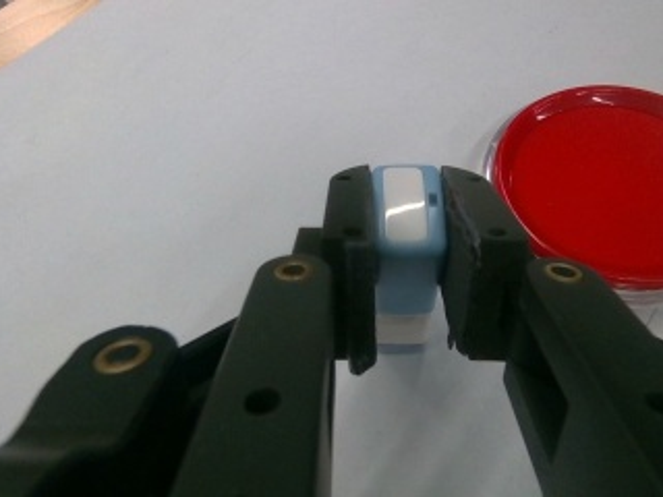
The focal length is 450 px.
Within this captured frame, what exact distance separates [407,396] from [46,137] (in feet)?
0.620

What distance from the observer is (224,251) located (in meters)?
0.161

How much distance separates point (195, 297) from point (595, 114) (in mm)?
148

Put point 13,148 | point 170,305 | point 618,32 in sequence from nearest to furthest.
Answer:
1. point 170,305
2. point 618,32
3. point 13,148

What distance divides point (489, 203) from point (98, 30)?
0.765ft

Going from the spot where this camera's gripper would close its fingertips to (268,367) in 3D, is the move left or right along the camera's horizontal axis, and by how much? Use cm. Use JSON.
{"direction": "left", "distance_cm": 2.3}

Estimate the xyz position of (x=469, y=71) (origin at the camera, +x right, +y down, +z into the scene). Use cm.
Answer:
(5.7, -7.3, 18.1)

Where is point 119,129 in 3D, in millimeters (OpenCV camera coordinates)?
(-90, -51, 201)

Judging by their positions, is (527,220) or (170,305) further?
(170,305)

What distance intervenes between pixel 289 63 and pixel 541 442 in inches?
7.20

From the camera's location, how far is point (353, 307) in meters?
0.087

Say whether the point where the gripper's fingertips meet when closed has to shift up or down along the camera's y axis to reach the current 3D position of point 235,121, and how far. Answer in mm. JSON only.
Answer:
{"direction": "up", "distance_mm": 48}

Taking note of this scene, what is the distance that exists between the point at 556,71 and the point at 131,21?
8.13 inches

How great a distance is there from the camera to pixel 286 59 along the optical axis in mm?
203

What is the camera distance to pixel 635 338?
0.191 feet

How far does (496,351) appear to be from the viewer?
3.48 inches

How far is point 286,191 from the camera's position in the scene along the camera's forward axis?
0.169 meters

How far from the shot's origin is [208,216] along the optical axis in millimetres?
170

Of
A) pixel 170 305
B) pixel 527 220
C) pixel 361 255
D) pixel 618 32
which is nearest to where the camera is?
pixel 361 255

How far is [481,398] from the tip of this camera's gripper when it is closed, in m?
0.056

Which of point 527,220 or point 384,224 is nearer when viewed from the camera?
point 384,224

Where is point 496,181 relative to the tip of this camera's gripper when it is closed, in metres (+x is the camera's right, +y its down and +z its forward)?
(0.037, -0.017, 0.030)

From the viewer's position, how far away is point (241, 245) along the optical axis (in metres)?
0.161

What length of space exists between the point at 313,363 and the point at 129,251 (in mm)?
132

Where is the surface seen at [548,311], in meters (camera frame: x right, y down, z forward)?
(0.033, 0.010, 0.065)

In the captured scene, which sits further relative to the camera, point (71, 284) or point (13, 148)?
point (13, 148)

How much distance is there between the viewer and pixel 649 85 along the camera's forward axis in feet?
0.530
